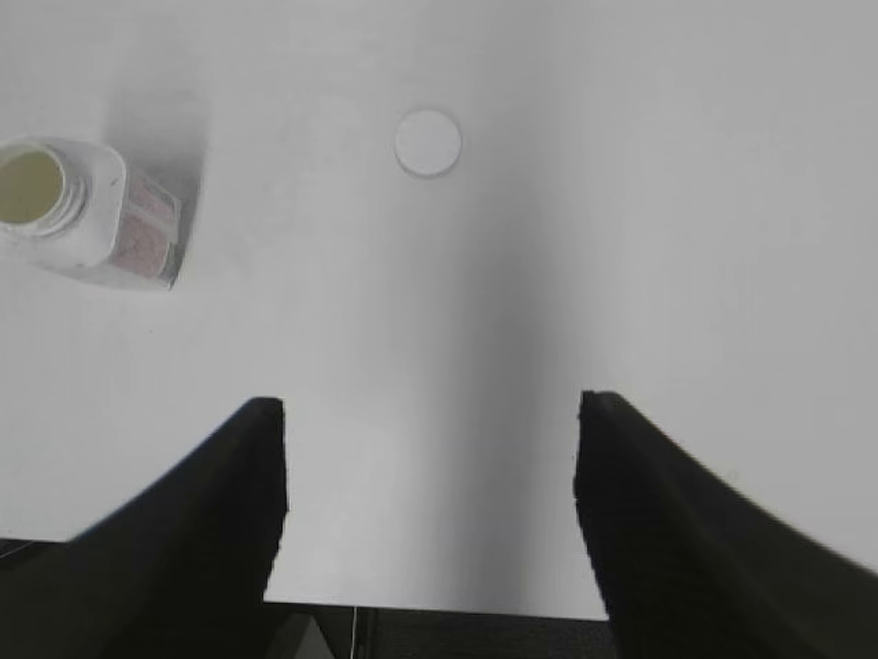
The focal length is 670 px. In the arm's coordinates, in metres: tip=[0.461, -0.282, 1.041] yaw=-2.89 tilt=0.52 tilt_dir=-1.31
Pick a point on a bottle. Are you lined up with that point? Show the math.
Bottle: pixel (84, 216)
Going straight down, the gripper lands at: (427, 394)
Offset right in the image: about -0.143 m
Offset up in the image: about 0.077 m
Image right, in the arm's axes = (cos(yaw), sin(yaw)) = (cos(-2.89), sin(-2.89)) = (-0.969, -0.249)
Image up, in the arm's axes = (-sin(yaw), cos(yaw)) = (0.249, -0.969)
Move = offset right * image right + offset up * image up = -0.143 * (-0.969, -0.249) + 0.077 * (0.249, -0.969) = (0.158, -0.039) m
New position = tip + move = (0.461, -0.282) + (0.158, -0.039) = (0.619, -0.321) m
Distance to move = sqrt(0.158^2 + (-0.039)^2) = 0.163 m
Lined up (within 0.02 m)? 0.163 >= 0.02, so no
